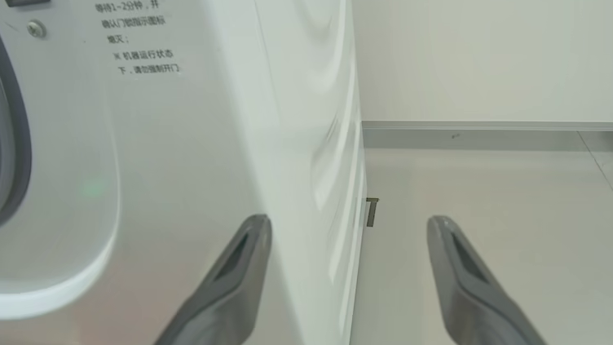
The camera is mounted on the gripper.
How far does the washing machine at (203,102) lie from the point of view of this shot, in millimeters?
184 millimeters
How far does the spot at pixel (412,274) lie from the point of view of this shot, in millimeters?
587 millimeters
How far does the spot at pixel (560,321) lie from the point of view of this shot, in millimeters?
490 millimeters
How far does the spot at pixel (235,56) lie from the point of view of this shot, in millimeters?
179 millimeters
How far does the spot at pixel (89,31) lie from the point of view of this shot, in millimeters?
172 millimeters
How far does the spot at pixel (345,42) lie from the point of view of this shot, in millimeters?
484 millimeters
